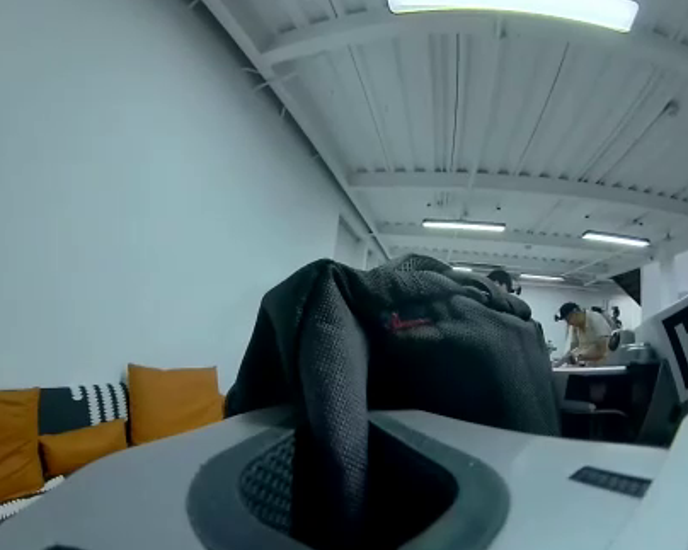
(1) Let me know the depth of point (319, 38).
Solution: 122 centimetres
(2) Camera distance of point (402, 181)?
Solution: 291 centimetres
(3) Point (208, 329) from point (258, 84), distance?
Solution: 181 centimetres
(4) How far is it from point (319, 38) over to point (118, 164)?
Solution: 131 centimetres
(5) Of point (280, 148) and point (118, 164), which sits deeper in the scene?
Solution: Point (280, 148)
